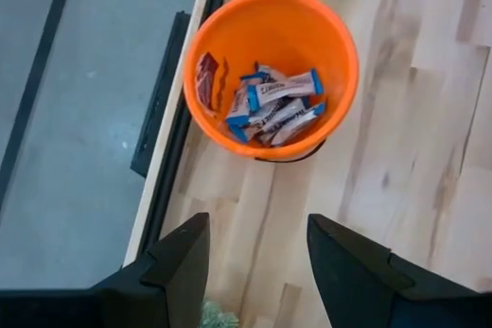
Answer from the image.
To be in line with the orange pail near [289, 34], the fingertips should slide 5.4 centimetres right.
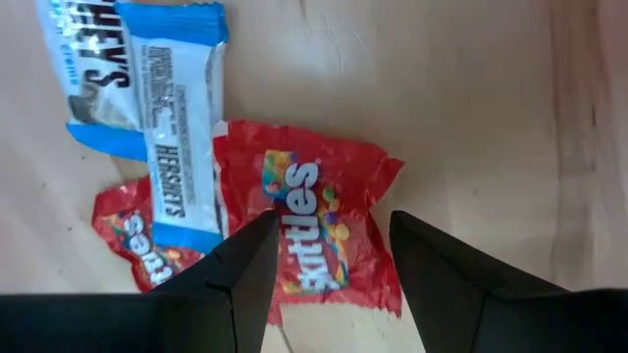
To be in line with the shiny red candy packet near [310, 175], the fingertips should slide 1.1 centimetres left.
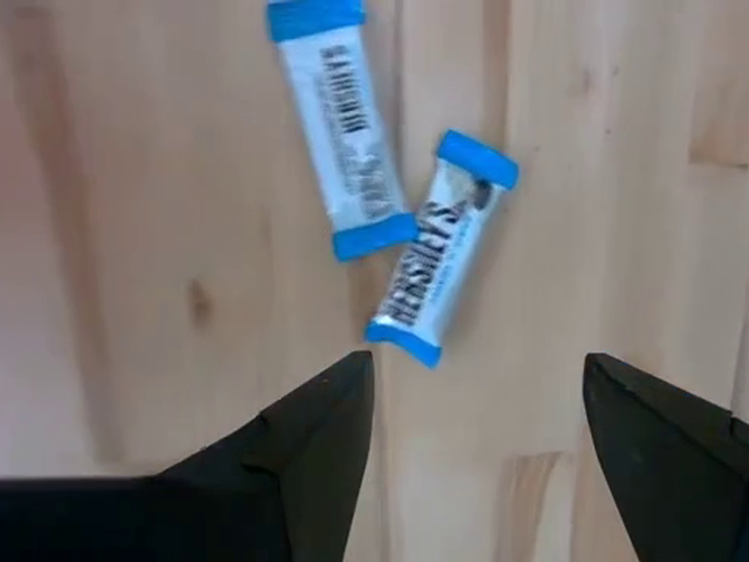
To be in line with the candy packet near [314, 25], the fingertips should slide 5.4 centimetres left.
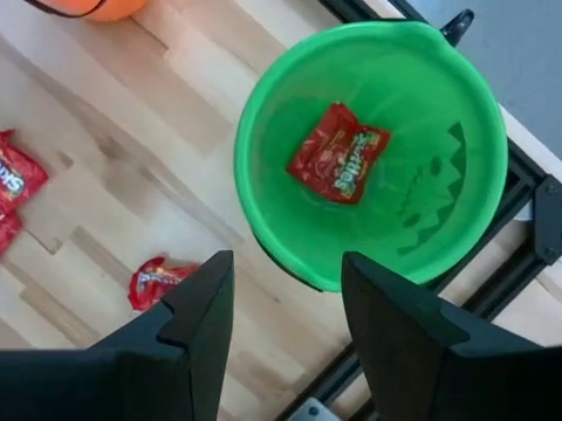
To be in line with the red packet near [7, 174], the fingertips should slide 25.3 centimetres left.
